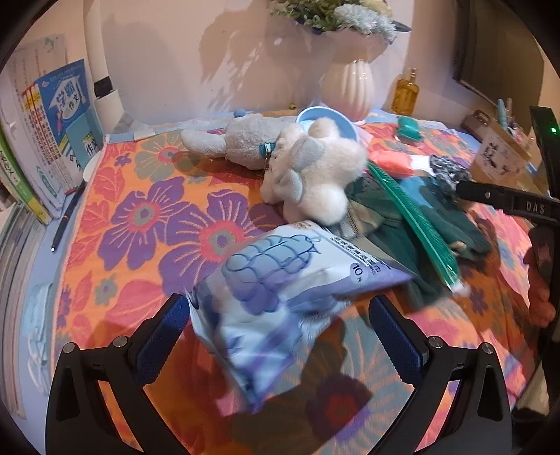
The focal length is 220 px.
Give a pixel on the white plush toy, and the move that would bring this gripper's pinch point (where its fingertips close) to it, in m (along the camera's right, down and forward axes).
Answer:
(308, 175), offset (0.020, -0.072, 0.003)

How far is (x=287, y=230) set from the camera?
0.122 metres

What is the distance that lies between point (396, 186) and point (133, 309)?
0.673 feet

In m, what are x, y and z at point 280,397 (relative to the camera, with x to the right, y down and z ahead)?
(0.002, 0.095, 0.099)

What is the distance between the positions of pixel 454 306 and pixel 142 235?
282mm

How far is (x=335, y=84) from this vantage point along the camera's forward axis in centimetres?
26.7

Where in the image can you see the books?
[46,140]

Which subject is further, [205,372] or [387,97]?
[387,97]

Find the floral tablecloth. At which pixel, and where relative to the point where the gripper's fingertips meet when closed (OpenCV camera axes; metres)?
(140, 228), offset (-0.130, -0.040, 0.043)

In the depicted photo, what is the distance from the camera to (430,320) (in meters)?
0.124

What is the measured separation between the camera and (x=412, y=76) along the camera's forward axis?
32.6 centimetres

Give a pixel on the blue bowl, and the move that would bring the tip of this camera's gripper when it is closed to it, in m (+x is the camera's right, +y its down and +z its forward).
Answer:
(341, 121), offset (0.066, -0.152, 0.066)

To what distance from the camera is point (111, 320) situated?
0.387ft

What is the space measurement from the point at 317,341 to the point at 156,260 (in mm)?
135

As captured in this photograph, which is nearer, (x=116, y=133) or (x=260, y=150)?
(x=260, y=150)

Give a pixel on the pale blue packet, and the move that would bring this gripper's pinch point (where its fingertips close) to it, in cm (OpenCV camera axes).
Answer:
[280,298], offset (0.1, -0.7, -4.0)

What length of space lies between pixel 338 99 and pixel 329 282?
0.307m

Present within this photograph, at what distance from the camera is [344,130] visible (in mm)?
197

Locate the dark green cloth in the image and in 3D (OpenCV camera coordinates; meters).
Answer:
(456, 219), at (0.203, -0.016, 0.181)

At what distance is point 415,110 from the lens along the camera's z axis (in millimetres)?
430

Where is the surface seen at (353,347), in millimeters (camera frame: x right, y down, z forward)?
(48, 73, 118)

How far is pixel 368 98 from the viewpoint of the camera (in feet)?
0.890
